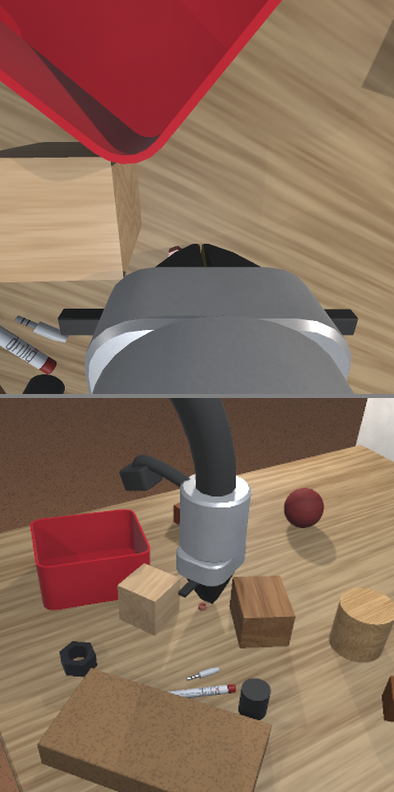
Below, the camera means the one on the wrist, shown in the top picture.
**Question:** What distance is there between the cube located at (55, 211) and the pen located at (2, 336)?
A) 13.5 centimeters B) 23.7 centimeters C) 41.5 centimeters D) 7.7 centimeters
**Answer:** A

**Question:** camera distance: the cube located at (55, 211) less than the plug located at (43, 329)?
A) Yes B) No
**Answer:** A

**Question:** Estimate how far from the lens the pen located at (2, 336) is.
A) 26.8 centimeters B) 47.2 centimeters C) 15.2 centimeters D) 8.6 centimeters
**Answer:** C

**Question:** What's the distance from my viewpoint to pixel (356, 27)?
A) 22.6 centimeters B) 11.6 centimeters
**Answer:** B

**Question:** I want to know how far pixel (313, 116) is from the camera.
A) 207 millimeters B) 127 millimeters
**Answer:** B

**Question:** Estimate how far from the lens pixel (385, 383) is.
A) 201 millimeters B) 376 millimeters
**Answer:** A

